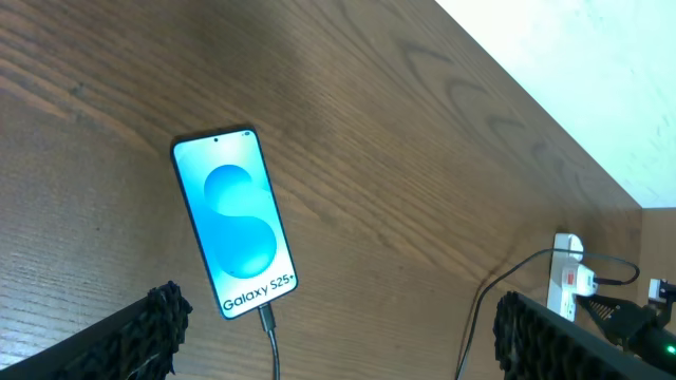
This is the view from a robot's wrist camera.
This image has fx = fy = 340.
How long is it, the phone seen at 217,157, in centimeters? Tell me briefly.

Around 15.9cm long.

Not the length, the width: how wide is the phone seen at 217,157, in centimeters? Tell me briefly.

7.4cm wide.

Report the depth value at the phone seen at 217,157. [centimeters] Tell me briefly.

29.5cm or so.

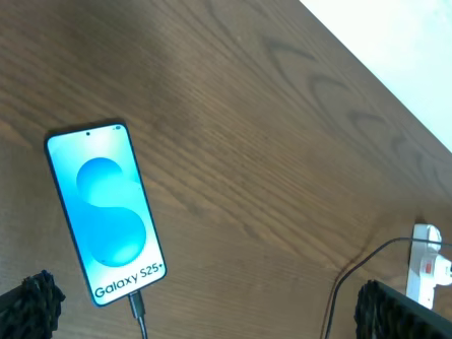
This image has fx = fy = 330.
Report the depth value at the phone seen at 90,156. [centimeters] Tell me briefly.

29.5cm or so.

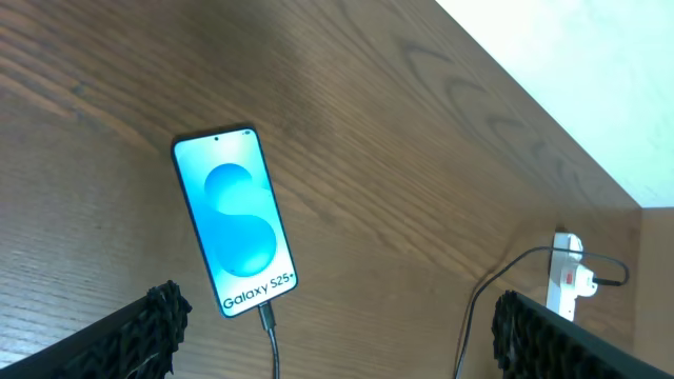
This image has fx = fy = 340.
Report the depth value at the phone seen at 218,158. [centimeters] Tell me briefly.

29.5cm or so.

